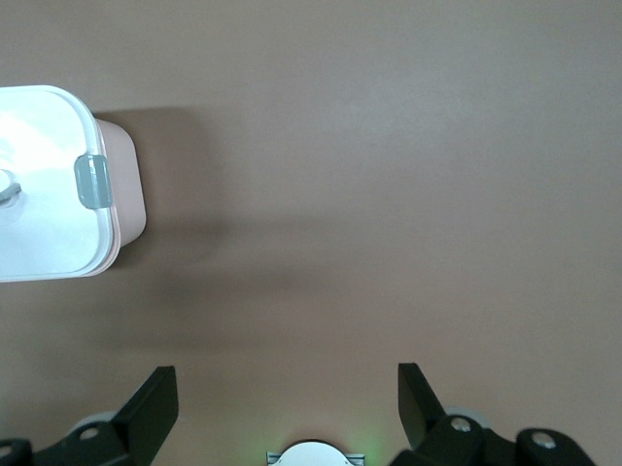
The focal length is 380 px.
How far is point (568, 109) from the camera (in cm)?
56.0
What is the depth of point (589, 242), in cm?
59.9
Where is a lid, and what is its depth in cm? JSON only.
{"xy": [56, 209], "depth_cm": 48.0}
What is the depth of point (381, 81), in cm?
56.8
